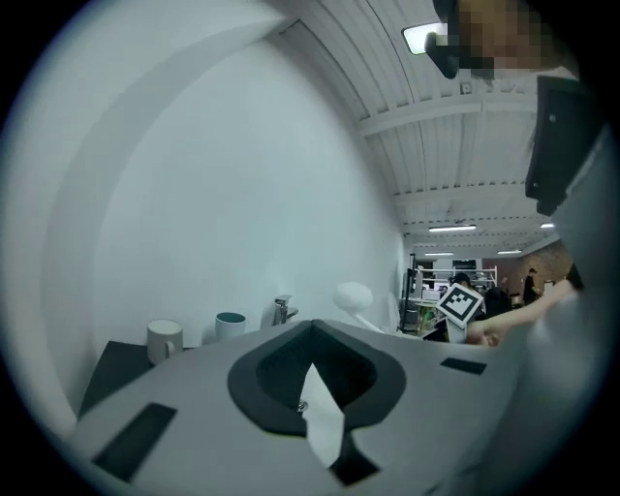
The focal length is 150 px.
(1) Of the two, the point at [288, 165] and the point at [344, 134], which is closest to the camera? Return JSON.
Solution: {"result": "point at [288, 165]"}
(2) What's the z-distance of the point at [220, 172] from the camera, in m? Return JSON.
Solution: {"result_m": 0.456}
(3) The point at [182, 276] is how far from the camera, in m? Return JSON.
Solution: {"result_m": 0.380}
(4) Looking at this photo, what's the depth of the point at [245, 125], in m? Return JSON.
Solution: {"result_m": 0.504}
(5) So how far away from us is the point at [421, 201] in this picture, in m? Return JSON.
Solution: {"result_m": 2.585}
